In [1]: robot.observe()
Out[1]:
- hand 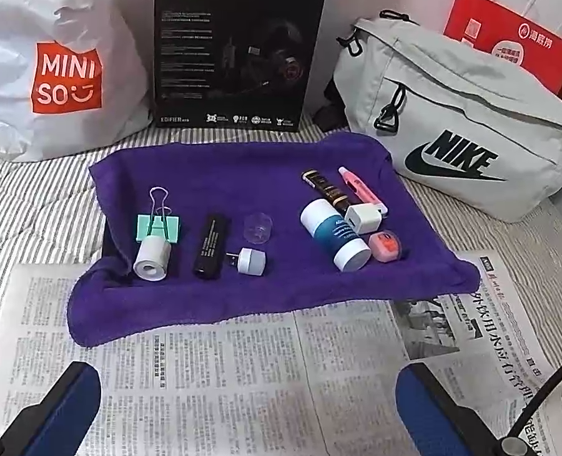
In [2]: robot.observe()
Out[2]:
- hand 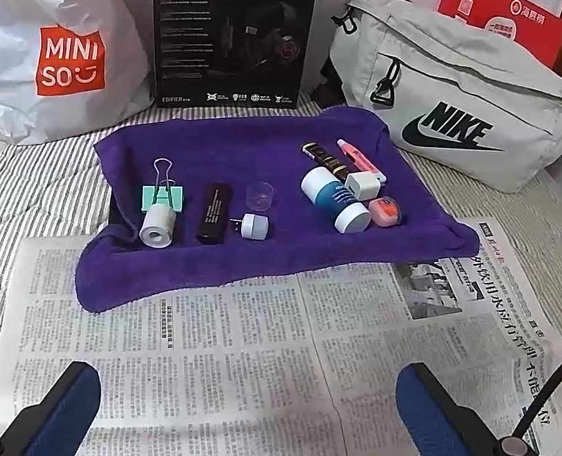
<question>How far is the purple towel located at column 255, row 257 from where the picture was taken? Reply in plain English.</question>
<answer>32.2 centimetres from the camera.</answer>
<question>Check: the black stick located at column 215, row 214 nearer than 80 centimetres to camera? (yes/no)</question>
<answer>Yes</answer>
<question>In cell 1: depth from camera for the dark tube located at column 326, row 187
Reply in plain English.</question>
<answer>The depth is 45.3 centimetres.</answer>
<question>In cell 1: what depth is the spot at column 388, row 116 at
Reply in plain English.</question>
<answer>The camera is 46.9 centimetres from the spot at column 388, row 116.</answer>
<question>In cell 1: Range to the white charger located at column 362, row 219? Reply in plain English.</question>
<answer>Around 39.9 centimetres.</answer>
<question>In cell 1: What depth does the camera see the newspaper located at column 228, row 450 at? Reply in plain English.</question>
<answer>The camera is 23.5 centimetres from the newspaper located at column 228, row 450.</answer>
